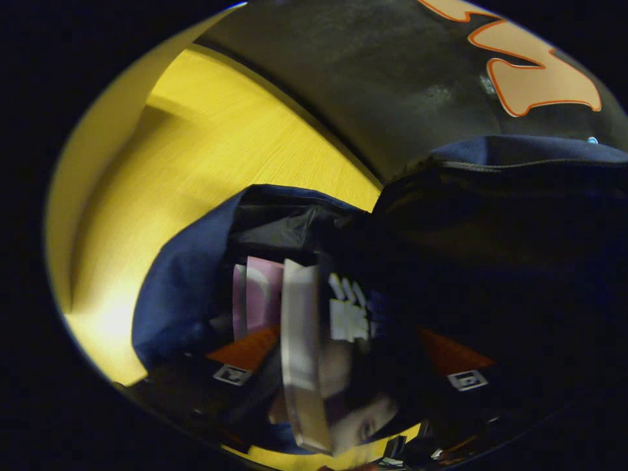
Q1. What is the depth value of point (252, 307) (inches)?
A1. 4.6

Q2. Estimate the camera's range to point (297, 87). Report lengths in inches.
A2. 12.1

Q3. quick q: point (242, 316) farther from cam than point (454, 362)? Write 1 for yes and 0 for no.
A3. 1

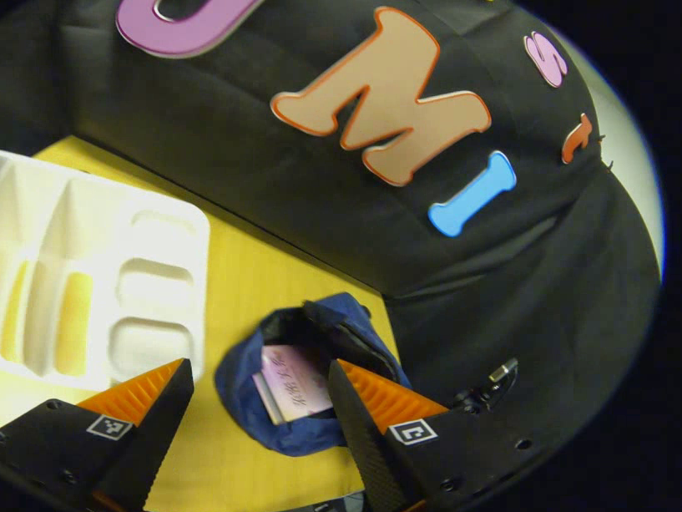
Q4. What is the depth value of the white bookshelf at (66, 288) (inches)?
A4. 8.9

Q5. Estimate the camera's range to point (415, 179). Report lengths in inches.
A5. 18.1

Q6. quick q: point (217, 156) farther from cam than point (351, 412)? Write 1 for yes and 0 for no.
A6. 1

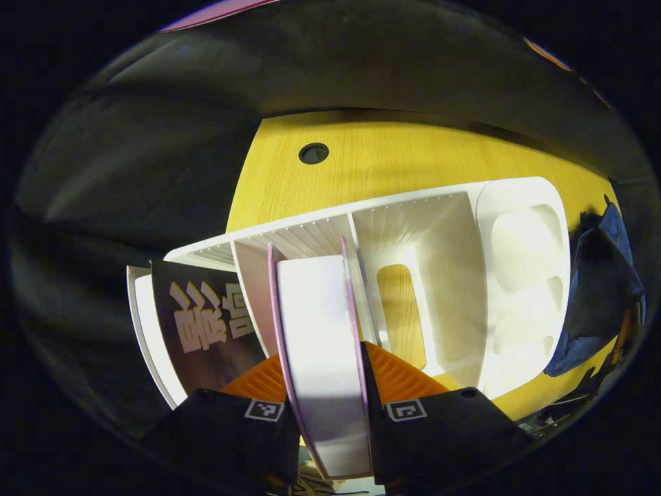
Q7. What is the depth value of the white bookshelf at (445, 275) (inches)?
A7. 8.0

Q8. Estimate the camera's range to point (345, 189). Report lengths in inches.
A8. 13.1

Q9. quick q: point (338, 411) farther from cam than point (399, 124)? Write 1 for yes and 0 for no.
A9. 0

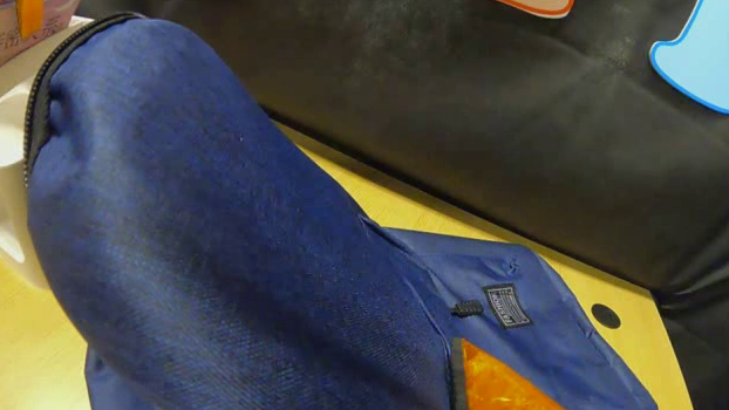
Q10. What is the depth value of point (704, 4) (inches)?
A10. 10.7

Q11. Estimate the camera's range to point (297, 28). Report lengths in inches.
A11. 19.4

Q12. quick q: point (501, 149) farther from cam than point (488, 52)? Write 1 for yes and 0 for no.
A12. 1

